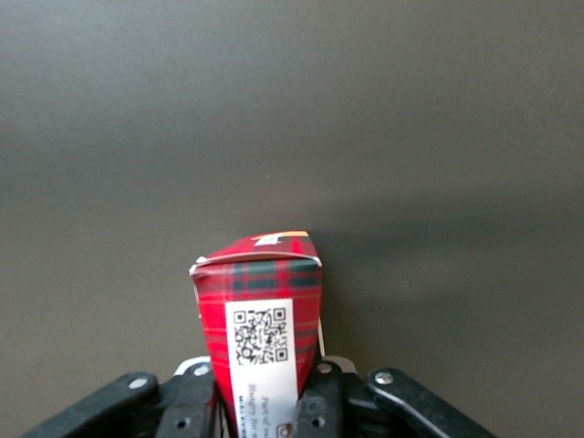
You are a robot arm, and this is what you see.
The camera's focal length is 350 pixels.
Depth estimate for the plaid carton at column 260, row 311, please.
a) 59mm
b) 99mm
b
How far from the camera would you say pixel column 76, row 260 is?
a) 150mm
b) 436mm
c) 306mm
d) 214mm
d
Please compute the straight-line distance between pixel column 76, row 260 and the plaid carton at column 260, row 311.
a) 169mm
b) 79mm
a
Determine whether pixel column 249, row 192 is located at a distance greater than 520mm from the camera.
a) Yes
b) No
b
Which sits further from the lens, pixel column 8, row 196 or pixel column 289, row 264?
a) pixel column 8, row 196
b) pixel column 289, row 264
a
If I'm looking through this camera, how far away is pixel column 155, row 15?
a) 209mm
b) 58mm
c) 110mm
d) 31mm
a
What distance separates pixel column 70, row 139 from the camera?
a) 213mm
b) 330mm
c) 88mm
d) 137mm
a
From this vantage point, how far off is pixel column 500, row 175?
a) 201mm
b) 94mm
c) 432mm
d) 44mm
a
